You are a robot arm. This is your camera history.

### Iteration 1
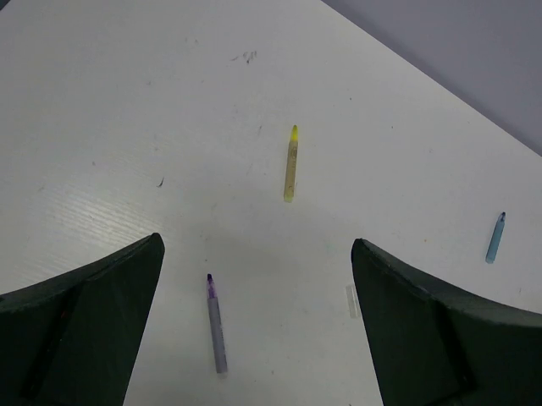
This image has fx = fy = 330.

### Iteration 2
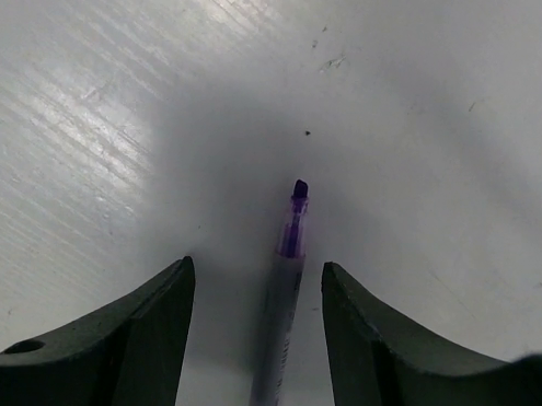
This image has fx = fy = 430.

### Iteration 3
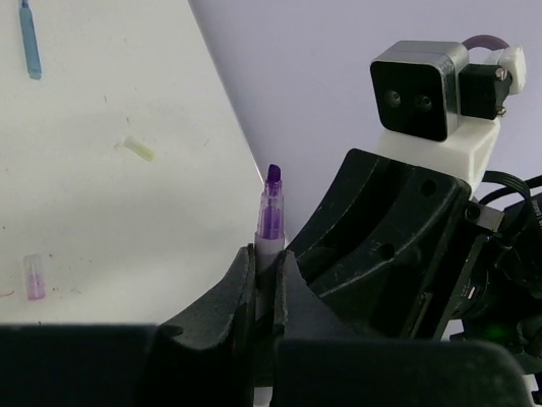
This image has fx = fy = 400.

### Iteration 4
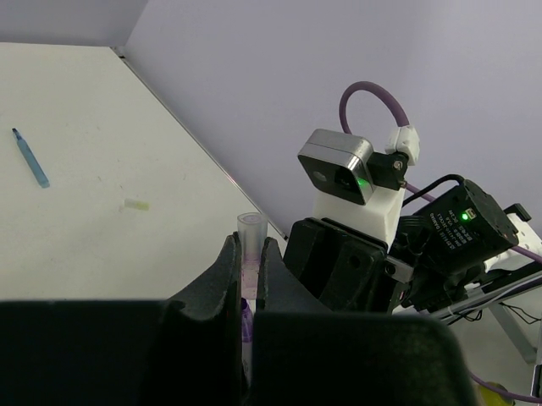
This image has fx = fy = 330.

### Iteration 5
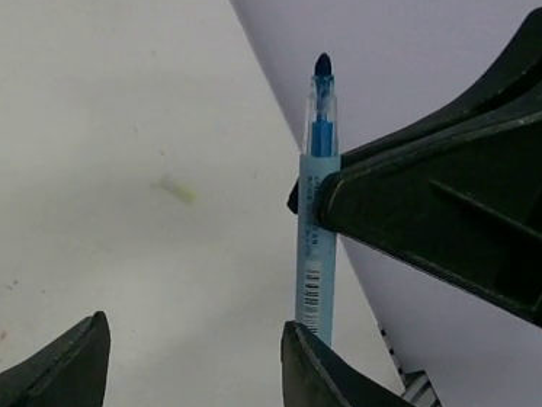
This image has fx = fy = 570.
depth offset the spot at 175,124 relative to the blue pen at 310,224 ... 46.1 centimeters.
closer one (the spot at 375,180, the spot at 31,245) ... The spot at 375,180.
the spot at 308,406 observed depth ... 10.7 centimeters.
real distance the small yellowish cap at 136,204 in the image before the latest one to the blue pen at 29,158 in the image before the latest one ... 16.3 centimeters.
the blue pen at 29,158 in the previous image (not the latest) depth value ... 47.5 centimeters.
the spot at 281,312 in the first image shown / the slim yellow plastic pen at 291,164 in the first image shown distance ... 18.3 centimeters.
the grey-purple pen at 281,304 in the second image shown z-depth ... 15.4 centimeters.
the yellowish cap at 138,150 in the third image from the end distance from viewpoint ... 51.6 centimeters.
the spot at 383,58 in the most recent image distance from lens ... 78.7 centimeters.
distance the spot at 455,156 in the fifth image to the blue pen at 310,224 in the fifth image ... 4.6 centimeters.
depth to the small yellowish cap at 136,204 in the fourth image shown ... 56.4 centimeters.
